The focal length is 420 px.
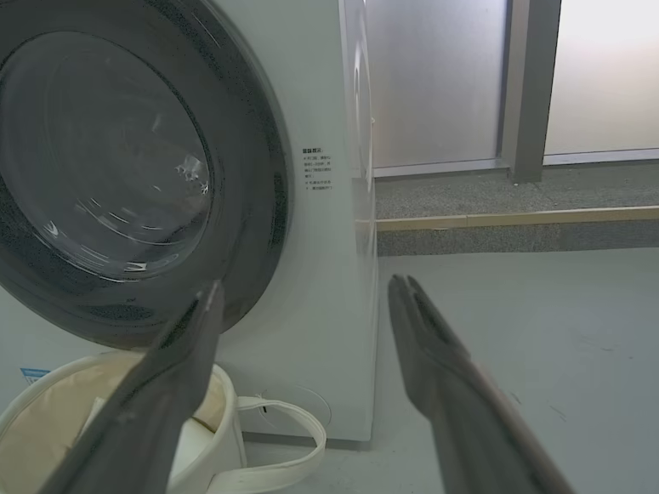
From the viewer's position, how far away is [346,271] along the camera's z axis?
1.706 ft

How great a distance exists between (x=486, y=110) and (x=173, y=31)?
1193 millimetres

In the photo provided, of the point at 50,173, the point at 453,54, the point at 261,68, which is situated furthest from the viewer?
the point at 453,54

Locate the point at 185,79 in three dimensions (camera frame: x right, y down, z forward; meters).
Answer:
(-0.146, -0.170, 0.408)

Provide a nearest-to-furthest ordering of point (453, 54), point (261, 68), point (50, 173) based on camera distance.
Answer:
point (261, 68), point (50, 173), point (453, 54)

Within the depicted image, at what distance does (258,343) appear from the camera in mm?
591

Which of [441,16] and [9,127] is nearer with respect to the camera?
[9,127]

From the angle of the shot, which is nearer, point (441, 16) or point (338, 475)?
point (338, 475)

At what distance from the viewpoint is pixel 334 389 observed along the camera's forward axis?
61.2 cm

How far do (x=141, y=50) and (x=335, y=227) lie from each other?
279 mm

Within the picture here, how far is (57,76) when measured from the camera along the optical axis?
47.1cm

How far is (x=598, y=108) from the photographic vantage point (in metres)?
1.301

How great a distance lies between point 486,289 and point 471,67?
2.296 feet

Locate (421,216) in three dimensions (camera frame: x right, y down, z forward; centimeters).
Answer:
(26.2, -8.9, 122.0)

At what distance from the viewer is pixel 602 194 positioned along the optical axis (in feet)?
3.960

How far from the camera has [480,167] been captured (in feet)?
4.596

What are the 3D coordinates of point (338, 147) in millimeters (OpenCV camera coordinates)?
(8, -108, 450)

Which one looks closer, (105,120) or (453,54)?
(105,120)

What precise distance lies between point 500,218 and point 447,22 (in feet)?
1.981

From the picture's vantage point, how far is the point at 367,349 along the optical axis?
0.604m

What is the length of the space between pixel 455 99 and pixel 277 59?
1.071 metres

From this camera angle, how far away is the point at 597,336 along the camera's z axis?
873 mm

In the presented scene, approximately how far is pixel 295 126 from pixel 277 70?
0.060m
